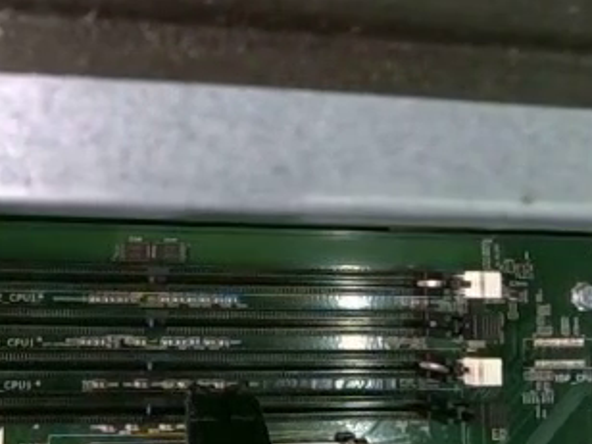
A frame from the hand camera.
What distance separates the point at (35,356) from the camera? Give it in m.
0.178 m
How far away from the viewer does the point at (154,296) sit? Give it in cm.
18.8 cm
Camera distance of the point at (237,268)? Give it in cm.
19.4 cm
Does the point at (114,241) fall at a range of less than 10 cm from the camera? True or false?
false
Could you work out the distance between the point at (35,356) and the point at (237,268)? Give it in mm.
54 mm
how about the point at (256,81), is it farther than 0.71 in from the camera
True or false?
true
